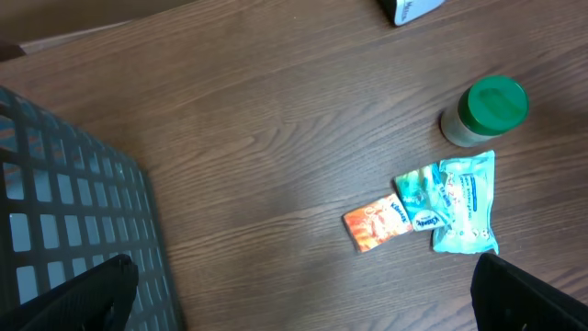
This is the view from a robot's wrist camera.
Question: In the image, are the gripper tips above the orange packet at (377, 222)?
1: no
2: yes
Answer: 1: no

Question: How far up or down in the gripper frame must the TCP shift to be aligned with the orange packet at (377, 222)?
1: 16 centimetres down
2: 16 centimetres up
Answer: 1: 16 centimetres down

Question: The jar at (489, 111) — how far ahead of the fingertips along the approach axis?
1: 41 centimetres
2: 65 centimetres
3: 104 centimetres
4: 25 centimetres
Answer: 4: 25 centimetres

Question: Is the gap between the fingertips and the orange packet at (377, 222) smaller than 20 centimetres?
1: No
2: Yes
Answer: 1: No

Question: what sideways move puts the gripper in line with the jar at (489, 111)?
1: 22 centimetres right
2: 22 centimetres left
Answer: 1: 22 centimetres right

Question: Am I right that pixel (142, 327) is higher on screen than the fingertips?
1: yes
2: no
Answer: 2: no

